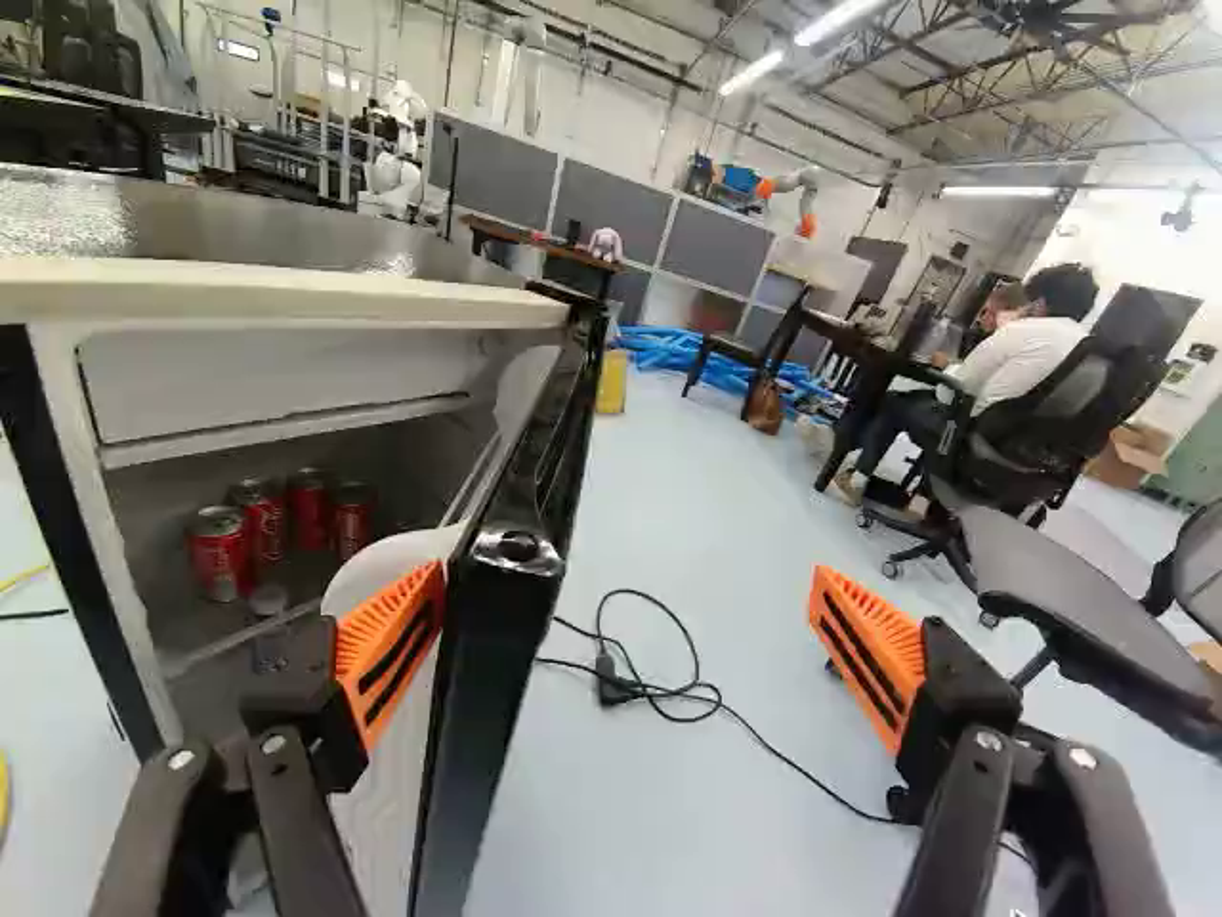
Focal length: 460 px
Query: Where along the depth axis is the red can at column 218, row 526, counting from the camera? Give it in centimetres.
Result: 49.2 cm or so.
Query: Please tell me how long the red can at column 218, row 526 is. Give it in centimetres.
Result: 11.3 cm, roughly.
